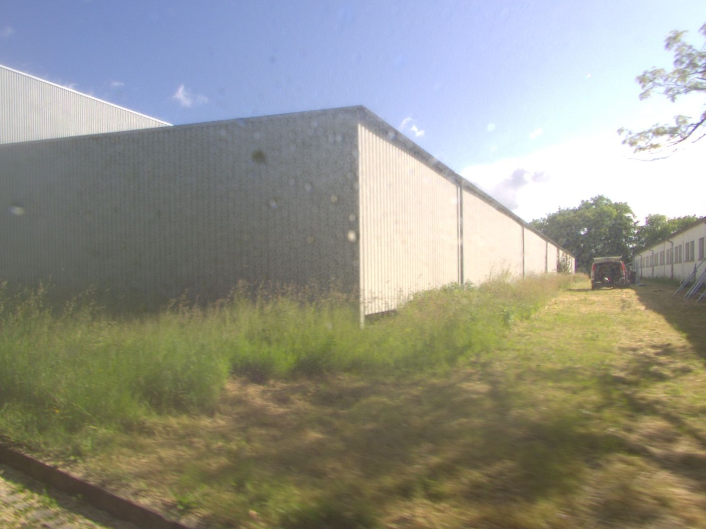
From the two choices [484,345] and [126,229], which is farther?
[126,229]

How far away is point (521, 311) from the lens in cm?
1261

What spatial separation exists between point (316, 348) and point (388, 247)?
451cm

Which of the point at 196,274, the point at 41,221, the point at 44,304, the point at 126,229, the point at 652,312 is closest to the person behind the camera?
the point at 44,304

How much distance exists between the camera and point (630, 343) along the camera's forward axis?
9.32 metres

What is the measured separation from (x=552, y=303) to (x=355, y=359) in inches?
580

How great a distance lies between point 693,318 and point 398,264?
27.7ft

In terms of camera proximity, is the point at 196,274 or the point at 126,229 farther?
the point at 126,229

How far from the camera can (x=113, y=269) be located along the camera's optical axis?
12.5m

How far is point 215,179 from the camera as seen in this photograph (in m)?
10.9

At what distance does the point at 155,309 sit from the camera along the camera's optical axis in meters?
7.92

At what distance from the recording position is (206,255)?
11.0 metres

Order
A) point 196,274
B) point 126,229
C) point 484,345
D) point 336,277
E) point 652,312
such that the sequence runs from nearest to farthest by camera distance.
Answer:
point 484,345
point 336,277
point 196,274
point 126,229
point 652,312

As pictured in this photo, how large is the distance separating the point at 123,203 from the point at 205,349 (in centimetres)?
838

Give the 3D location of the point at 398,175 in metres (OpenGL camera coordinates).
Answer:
(1.02, 1.95, -11.17)

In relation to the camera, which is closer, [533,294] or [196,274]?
[196,274]

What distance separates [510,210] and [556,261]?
32.1 m

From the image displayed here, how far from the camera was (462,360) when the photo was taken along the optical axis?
6.80 metres

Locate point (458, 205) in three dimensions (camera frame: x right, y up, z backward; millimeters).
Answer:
(3379, 1840, -16089)

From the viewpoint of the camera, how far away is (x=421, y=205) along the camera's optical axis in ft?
41.5

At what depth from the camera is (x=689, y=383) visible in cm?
632

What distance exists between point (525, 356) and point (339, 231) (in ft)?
13.2

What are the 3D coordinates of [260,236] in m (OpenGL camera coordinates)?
(-2.02, 0.59, -10.36)
